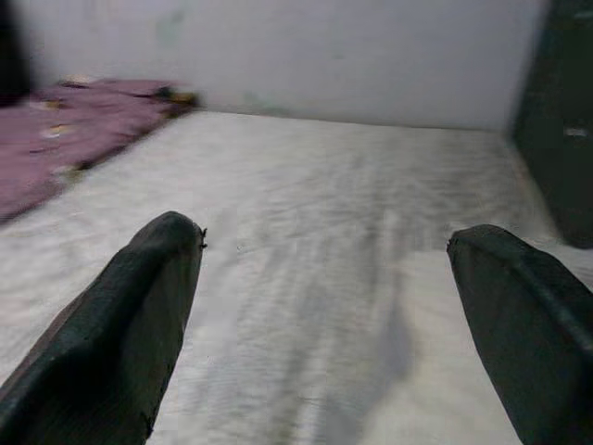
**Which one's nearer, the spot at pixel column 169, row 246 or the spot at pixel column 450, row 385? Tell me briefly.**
The nearer one is the spot at pixel column 169, row 246.

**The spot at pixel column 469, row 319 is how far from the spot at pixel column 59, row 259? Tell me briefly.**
Around 77.6 cm, point to point.

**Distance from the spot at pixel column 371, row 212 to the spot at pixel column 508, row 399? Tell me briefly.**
It comes to 73.5 cm.

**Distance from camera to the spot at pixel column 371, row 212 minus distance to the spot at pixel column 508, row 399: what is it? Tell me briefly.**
Around 72.4 cm deeper.

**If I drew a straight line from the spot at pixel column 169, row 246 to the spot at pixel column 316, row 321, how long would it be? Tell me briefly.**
roughly 51.1 cm

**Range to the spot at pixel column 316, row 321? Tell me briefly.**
About 56.5 cm.

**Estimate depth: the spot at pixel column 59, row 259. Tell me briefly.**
Depth: 70.3 cm.

